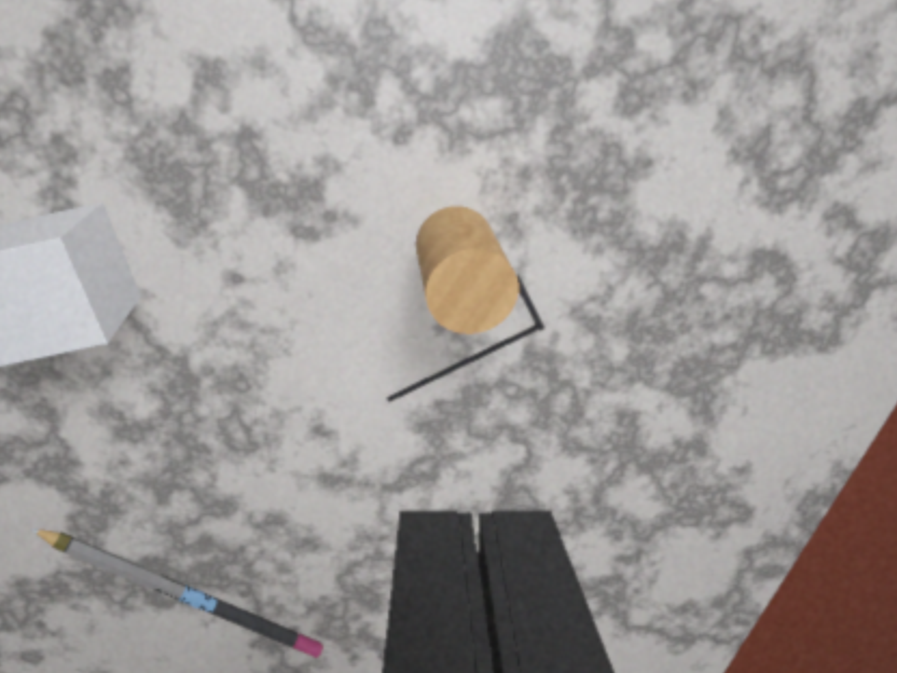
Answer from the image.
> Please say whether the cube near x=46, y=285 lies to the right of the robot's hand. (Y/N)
N.
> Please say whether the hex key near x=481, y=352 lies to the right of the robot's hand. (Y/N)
Y.
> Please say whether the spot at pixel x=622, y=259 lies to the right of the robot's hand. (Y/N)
Y.
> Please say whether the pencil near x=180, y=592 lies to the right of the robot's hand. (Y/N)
N.
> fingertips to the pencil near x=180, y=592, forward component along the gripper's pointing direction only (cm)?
14.7cm.
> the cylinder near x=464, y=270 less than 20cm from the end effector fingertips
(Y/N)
Y.
